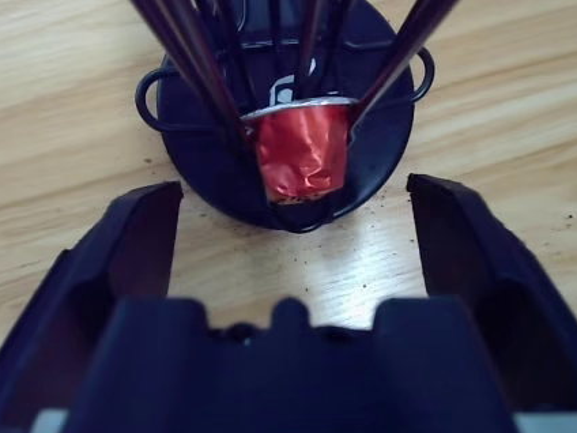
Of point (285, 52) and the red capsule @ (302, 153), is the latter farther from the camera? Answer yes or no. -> no
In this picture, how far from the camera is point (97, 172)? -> 17.7 centimeters
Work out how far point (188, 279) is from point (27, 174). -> 8.4 centimeters
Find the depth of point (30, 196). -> 17.7 centimeters
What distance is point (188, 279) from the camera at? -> 17.9 centimeters
